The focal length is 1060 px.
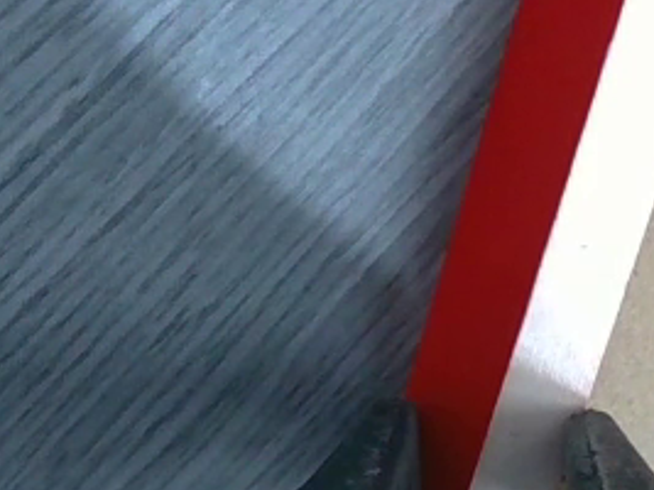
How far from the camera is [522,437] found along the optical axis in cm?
13.7

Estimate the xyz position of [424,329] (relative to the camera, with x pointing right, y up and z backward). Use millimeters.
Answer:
(14, -12, -147)

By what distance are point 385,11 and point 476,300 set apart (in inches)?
1.53

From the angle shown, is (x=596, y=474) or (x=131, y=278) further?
(x=131, y=278)

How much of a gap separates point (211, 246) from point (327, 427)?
3.4 centimetres

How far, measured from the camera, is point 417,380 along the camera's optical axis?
0.148m

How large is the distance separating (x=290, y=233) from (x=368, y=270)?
0.043 ft

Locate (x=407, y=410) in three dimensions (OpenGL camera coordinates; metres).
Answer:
(0.011, -0.023, -0.144)

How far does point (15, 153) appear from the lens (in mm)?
119

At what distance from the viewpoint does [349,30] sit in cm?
12.9

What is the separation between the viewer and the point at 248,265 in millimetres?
135

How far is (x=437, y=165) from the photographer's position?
14.1cm

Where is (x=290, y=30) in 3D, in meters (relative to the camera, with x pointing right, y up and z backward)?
(-0.004, 0.025, -0.126)

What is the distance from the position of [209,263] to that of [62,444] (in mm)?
28

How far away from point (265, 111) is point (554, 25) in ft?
0.122

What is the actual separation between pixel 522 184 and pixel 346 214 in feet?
0.075

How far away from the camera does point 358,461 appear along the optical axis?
0.376 ft

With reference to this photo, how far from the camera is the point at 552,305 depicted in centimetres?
13.2

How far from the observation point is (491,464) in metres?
0.137
